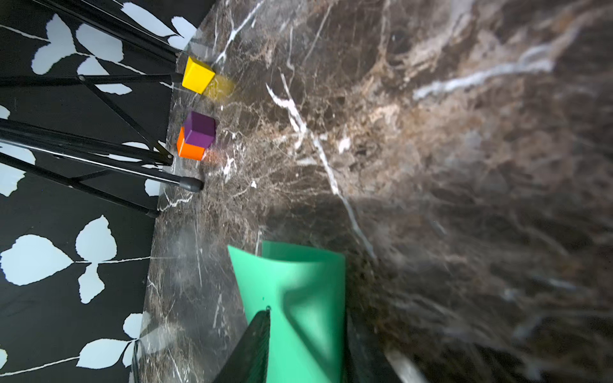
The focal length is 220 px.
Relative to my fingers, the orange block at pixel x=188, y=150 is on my left.
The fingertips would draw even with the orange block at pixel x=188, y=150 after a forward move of 22 cm.
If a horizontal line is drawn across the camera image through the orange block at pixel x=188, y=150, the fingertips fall below it.
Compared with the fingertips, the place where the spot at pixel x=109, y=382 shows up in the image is lower.
